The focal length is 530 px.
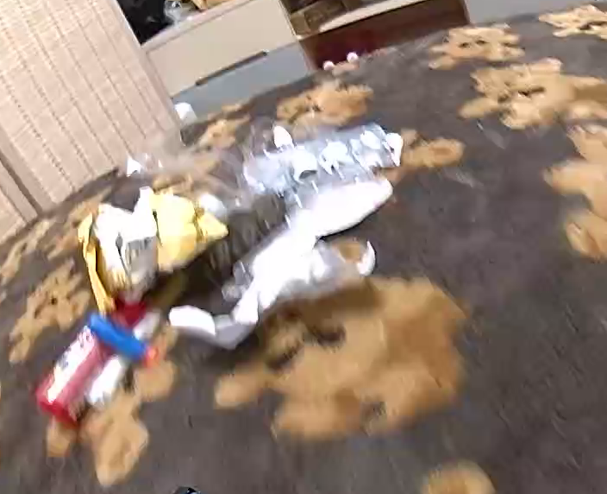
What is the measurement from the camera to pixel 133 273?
0.30 metres

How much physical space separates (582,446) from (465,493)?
0.04 metres

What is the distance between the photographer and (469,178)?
29.8 cm

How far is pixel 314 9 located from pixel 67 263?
4.290 feet

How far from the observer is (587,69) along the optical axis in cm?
36.0

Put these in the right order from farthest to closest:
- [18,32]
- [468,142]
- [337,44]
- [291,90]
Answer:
[337,44] → [18,32] → [291,90] → [468,142]

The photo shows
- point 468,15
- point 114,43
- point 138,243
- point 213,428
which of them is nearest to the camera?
point 213,428

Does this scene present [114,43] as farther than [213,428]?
Yes

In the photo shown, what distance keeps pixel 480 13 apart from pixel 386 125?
124.8cm

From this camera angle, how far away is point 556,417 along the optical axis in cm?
16.0

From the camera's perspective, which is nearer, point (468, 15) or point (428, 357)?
point (428, 357)

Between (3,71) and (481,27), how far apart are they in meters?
0.83

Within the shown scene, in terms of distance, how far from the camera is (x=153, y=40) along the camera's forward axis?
5.273ft

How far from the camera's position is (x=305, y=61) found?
5.251ft

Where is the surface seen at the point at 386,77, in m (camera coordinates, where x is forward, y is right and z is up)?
(0.500, 0.075, 0.168)

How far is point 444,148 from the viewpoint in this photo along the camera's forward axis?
1.113 feet

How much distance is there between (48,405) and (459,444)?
0.768 feet

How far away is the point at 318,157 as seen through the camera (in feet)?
1.18

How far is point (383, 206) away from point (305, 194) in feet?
0.17

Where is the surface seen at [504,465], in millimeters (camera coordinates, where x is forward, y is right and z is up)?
(156, 66, -72)

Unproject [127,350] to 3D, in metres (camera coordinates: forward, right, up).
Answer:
(0.296, -0.105, -0.056)

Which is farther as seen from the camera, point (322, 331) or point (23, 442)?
point (23, 442)

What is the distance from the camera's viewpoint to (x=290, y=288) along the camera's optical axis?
25.0 centimetres
